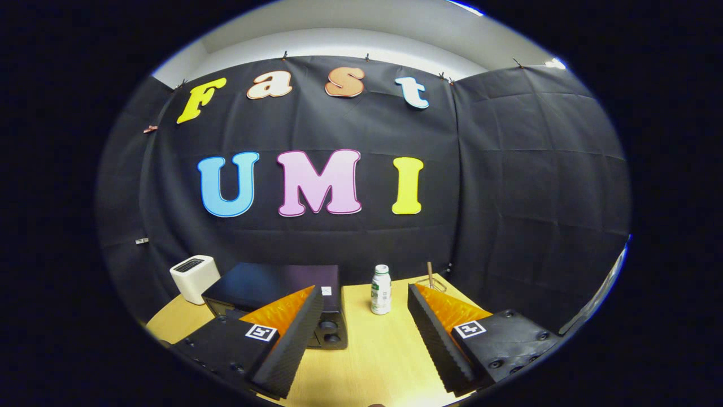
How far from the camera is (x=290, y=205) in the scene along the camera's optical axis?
78.1cm

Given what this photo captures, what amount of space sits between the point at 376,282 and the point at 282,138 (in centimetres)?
78.7

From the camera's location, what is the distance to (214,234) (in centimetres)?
67.3

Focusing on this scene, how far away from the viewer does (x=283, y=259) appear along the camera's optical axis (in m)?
0.788

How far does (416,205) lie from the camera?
95.3 cm

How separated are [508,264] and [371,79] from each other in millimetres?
1419

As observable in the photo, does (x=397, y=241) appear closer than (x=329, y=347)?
No

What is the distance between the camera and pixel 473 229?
3.193 feet

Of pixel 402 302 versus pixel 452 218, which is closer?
pixel 402 302

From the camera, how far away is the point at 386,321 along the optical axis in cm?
44.4

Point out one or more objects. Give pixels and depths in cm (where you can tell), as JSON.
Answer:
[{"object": "black toaster oven", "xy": [277, 288], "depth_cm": 33.8}, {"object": "wooden stick", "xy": [431, 279]}, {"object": "white toaster", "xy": [195, 278]}, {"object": "green label", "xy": [381, 289], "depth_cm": 47.6}, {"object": "wooden table", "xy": [373, 350]}]

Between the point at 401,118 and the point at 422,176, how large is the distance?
0.388 m

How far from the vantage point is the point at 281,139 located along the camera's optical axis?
2.419ft

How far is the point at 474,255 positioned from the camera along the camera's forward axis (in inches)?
37.72

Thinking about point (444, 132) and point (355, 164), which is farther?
point (444, 132)

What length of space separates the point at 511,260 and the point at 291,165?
4.018ft

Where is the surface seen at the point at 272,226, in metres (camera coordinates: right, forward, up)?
(-0.427, 0.764, -0.084)

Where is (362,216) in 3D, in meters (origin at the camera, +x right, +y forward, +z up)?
(-0.017, 0.876, -0.029)
